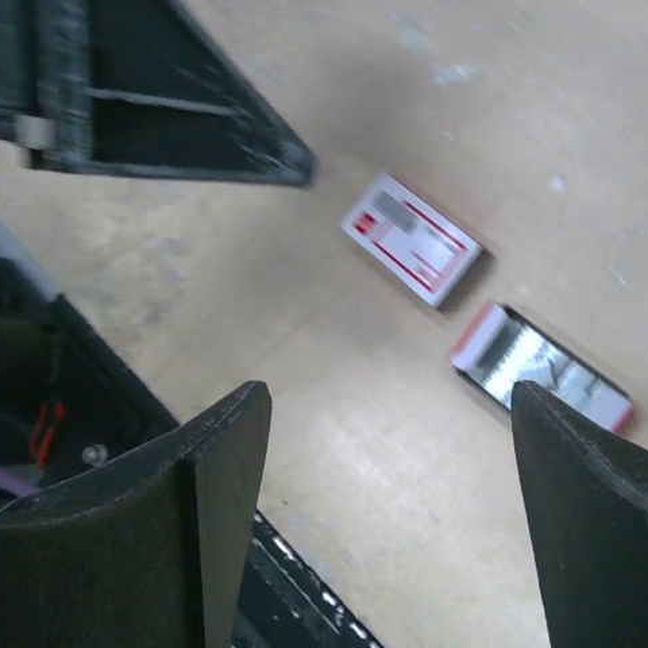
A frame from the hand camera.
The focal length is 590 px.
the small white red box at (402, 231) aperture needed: 3.7 cm.
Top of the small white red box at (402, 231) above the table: 1.6 cm.
